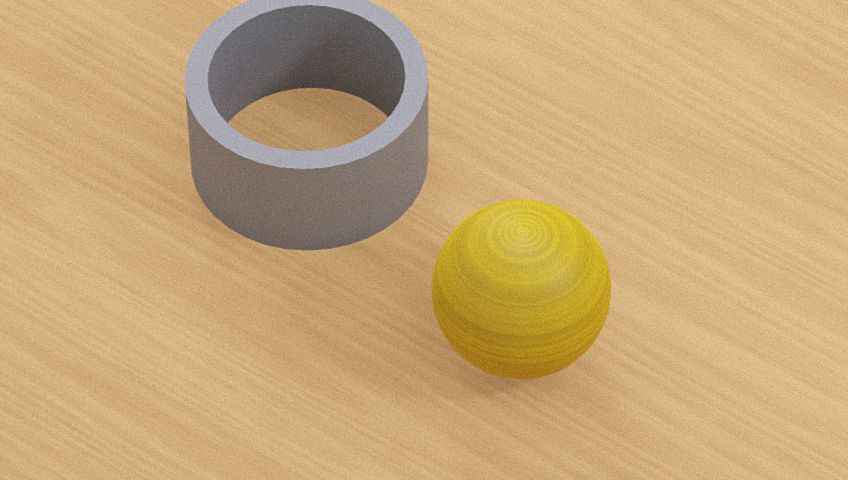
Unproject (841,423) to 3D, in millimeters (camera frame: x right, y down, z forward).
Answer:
(155, 68, 1358)

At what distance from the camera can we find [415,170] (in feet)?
4.645

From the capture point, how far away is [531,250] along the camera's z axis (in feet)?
4.352

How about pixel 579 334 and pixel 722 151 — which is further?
pixel 722 151

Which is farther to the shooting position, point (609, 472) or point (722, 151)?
point (722, 151)

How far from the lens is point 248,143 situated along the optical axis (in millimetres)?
1384

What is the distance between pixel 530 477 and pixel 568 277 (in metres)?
0.076

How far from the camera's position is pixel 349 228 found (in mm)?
1407

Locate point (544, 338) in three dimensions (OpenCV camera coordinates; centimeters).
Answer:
(4.4, 3.6, 132.9)

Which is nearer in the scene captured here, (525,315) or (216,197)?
(525,315)

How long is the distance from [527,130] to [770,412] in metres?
0.165

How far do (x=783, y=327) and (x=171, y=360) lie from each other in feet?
0.760

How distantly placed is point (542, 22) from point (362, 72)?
8.5 cm

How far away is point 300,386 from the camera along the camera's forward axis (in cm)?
137.0

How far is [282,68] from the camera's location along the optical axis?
1.455m

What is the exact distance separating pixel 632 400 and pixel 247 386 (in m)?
0.144

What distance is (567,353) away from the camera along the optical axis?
1.340 m

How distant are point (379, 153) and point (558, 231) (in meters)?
0.087

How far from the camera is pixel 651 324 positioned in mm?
1389

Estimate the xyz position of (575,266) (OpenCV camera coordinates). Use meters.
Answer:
(0.055, 0.010, 1.331)

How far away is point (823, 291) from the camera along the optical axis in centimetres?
139.9
